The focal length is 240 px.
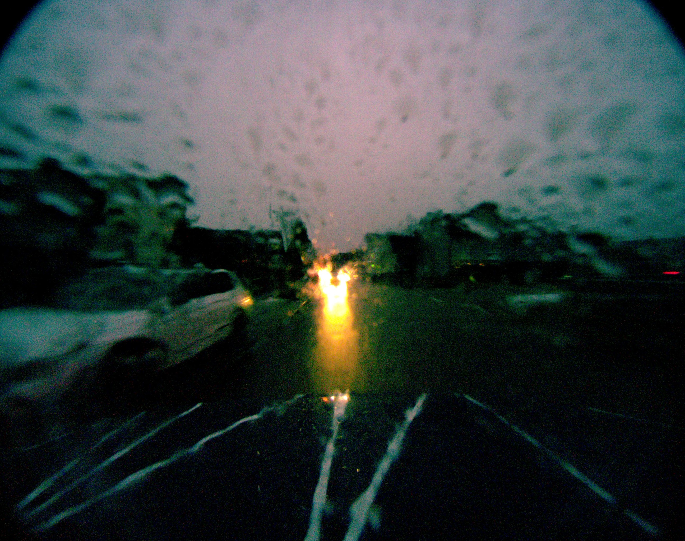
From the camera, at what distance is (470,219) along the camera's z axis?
38.7 meters

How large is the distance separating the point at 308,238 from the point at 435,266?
77.7 ft

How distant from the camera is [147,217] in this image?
22.0m

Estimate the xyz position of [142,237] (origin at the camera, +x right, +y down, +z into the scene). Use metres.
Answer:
(-17.89, -3.22, 21.40)

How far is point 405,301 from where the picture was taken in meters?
11.6

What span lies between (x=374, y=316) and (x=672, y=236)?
90.7 m

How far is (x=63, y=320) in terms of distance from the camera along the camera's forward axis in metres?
2.33

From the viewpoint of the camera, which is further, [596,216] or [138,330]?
[596,216]

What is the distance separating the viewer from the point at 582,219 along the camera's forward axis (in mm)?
10798

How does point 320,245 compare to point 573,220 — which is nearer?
point 573,220

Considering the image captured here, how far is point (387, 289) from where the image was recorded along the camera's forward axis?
19.4 metres

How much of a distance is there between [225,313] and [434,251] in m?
38.3

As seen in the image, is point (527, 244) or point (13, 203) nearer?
point (13, 203)

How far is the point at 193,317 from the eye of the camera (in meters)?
3.68

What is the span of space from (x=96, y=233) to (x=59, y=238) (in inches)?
52.9

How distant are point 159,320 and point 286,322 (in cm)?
505

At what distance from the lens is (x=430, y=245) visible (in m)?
38.9

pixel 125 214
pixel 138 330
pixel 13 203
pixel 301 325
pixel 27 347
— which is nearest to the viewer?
pixel 27 347

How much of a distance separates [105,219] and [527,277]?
111 feet

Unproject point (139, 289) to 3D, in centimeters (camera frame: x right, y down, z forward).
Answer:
(-281, 22, 331)

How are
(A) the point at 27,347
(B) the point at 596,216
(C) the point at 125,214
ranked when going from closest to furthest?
(A) the point at 27,347, (B) the point at 596,216, (C) the point at 125,214

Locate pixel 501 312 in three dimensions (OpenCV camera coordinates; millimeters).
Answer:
(5137, 1292, 7819)

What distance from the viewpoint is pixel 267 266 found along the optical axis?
32777 mm
